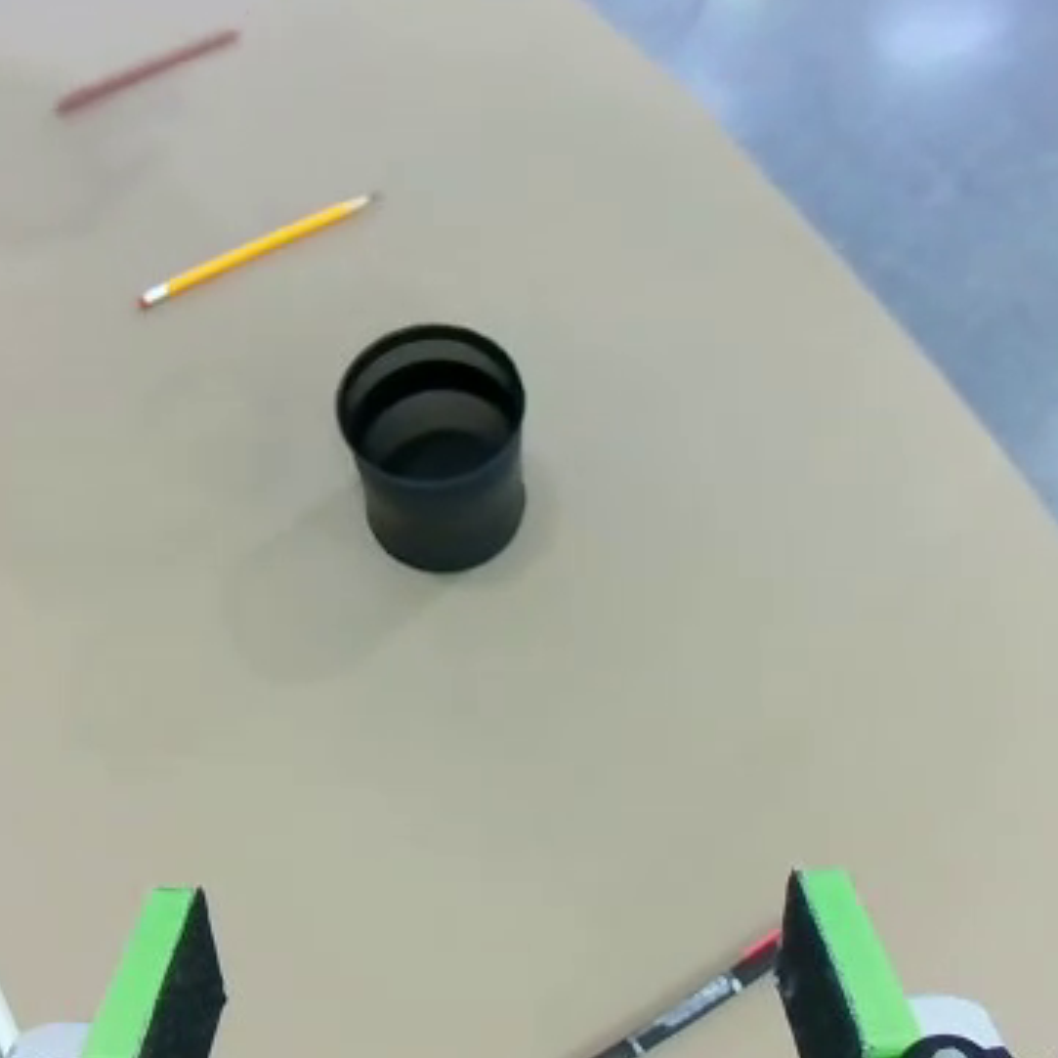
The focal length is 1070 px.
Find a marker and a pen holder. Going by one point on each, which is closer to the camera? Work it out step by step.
Marker: pixel (725, 980), depth: about 44.9 cm
Pen holder: pixel (432, 400), depth: about 51.0 cm
Comparison: 44.9 < 51.0
Answer: marker
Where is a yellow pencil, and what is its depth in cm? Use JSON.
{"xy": [315, 224], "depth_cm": 61.1}
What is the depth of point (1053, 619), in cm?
50.9
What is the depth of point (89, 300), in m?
0.604
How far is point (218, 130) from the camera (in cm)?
65.1
